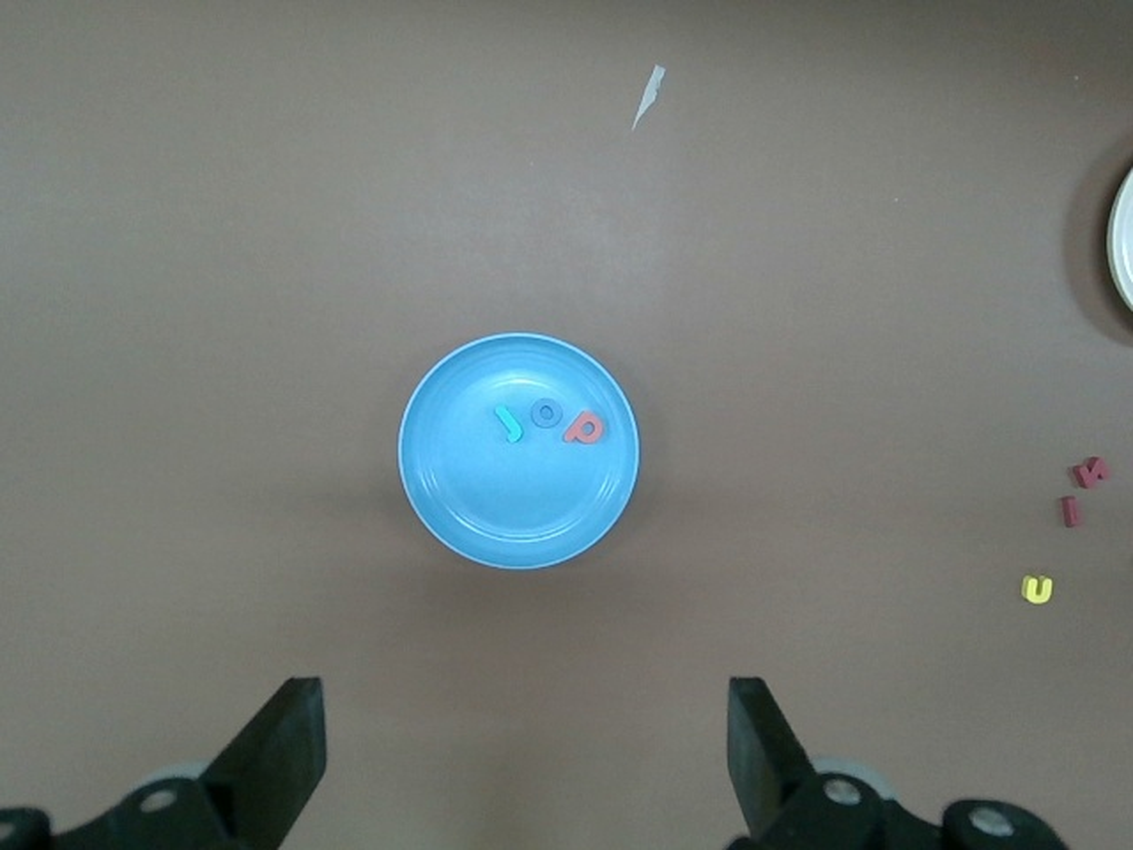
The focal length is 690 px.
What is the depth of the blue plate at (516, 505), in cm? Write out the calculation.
Physical size ~ 19.8 cm
Edge pixels: (399, 451), (639, 451)
Size in the image = 639 - 399 = 240 px
Distance = focal length * physical size / size in the image = 690 * 19.8 / 240 = 56.9 cm
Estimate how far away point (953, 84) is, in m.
0.57
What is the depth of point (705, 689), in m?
0.63
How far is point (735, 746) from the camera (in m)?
0.14
